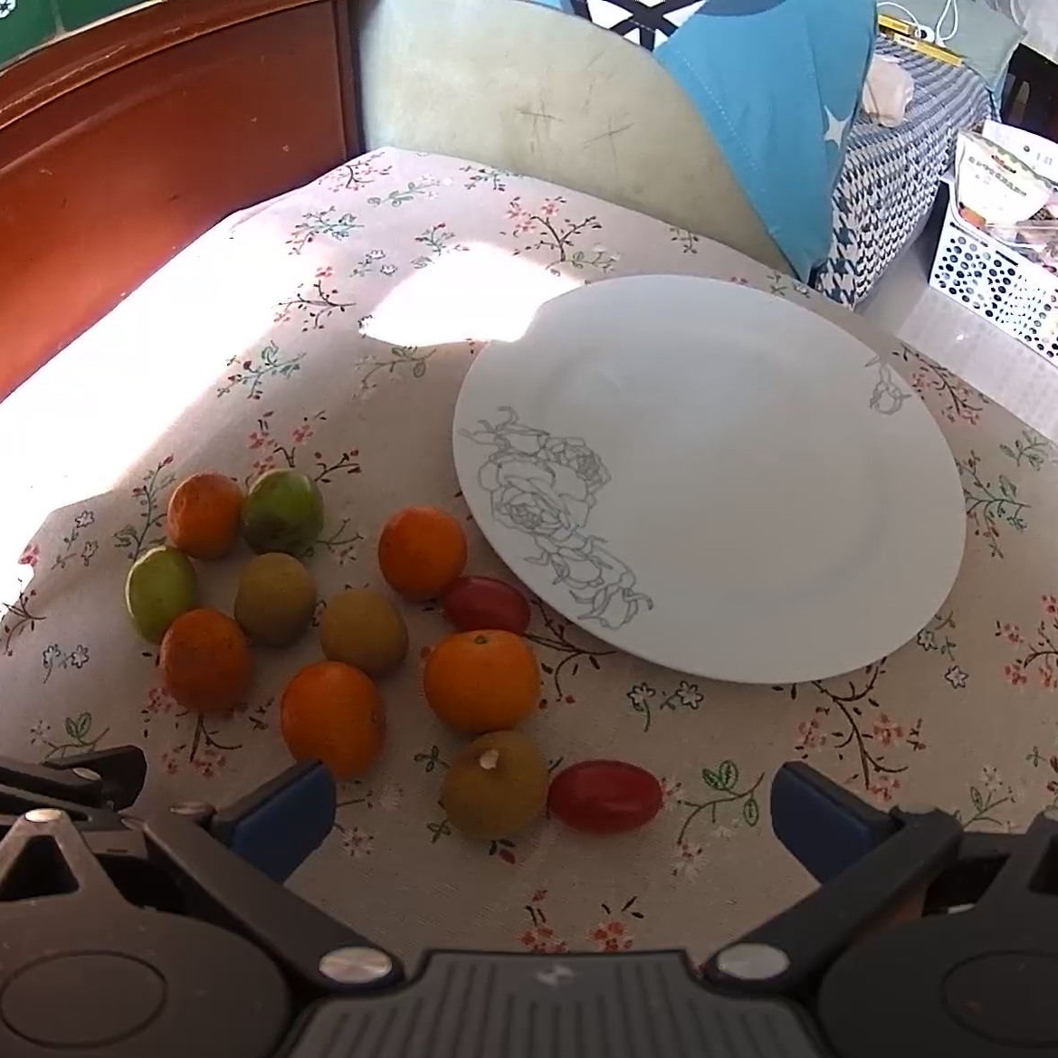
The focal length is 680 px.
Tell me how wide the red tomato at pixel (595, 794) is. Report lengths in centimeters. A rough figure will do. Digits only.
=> 2
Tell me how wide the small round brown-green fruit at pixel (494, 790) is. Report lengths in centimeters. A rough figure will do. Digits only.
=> 3
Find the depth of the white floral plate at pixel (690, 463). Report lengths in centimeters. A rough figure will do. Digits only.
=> 25
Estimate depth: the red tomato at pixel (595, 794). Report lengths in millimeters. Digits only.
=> 177
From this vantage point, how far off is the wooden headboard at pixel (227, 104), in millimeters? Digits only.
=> 281
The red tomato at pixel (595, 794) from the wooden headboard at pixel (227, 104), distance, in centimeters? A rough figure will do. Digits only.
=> 42
